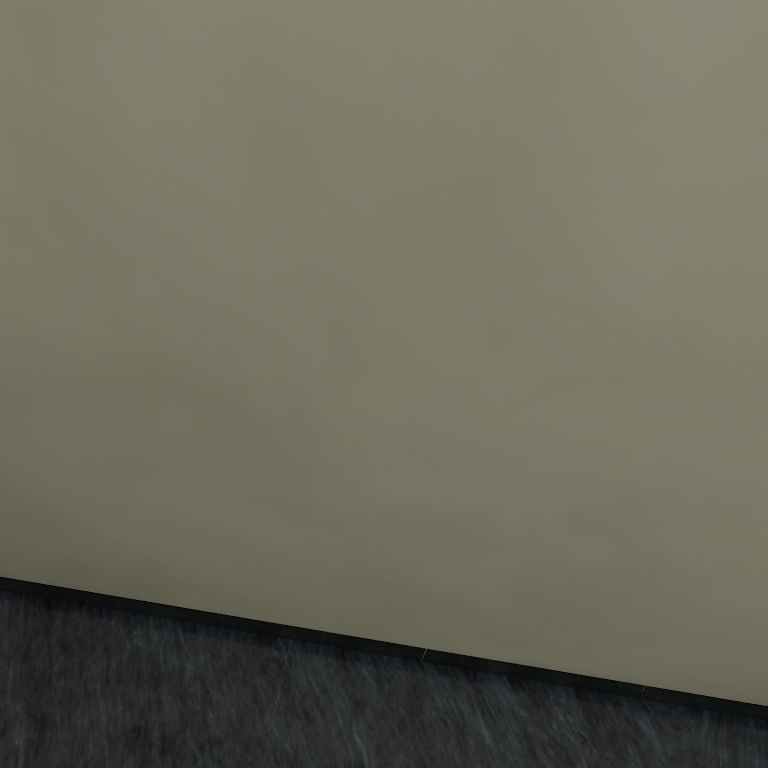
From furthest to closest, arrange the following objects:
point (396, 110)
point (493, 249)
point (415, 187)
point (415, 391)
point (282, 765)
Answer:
point (282, 765)
point (415, 391)
point (493, 249)
point (415, 187)
point (396, 110)

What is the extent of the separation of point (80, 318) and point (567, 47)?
0.480 metres

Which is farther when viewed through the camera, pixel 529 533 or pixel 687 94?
pixel 529 533

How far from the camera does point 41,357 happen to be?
0.625 metres

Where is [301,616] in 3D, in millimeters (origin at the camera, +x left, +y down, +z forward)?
(174, 491, 1230)

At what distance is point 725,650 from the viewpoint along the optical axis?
1026 millimetres

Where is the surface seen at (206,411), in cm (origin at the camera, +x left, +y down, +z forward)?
(20.2, 3.1, 66.1)

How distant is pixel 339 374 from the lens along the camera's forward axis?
0.575m

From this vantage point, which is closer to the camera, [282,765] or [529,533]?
[529,533]

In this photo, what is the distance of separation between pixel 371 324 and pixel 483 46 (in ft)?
0.790

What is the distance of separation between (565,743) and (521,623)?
43.9 centimetres

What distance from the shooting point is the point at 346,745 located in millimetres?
1254

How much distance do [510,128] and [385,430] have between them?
35.7 centimetres

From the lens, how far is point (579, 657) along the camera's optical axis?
1177 millimetres

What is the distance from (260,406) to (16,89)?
35.1 centimetres

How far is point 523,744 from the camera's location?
4.188 ft

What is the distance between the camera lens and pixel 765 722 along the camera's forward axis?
52.53 inches

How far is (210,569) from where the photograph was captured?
107.9 centimetres

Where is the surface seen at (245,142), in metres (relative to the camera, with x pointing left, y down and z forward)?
(0.094, -0.163, 0.394)

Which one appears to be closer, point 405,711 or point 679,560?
point 679,560

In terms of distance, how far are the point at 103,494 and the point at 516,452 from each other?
0.628 meters

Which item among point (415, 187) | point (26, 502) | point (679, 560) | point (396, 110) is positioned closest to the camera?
point (396, 110)

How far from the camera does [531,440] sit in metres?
0.615
